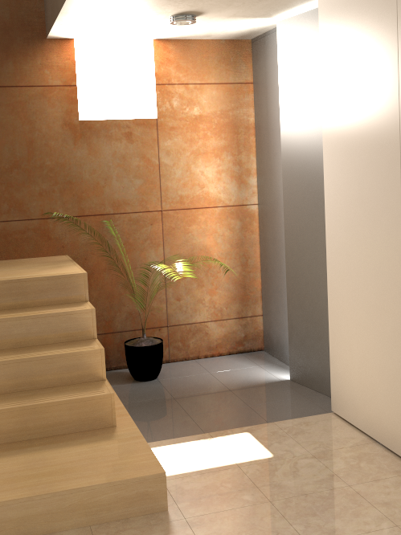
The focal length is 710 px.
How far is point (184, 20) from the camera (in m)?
4.654
